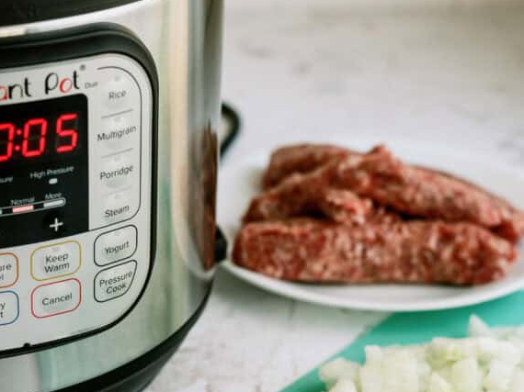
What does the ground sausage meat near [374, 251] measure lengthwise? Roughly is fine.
18 centimeters.
